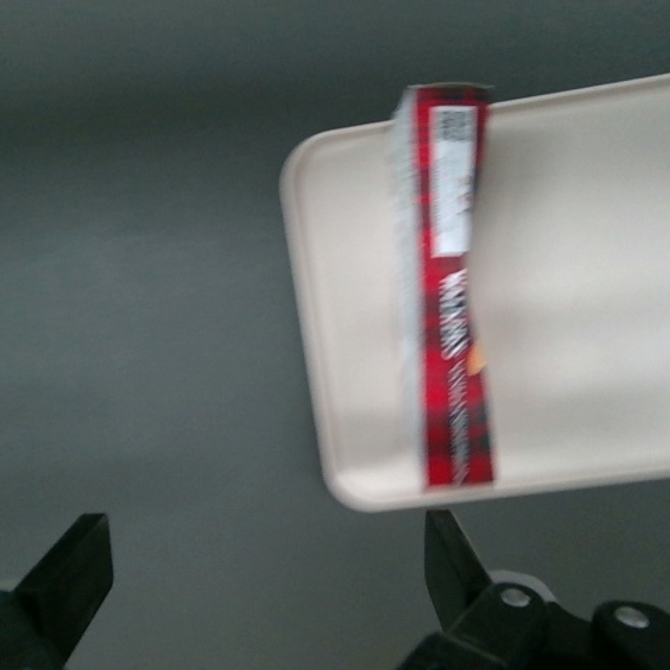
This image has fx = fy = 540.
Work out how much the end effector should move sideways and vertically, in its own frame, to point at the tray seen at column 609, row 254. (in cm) The gripper should go 22.2 centimetres right and 7.7 centimetres up.
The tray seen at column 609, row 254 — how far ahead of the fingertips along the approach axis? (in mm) The tray seen at column 609, row 254: 219 millimetres.
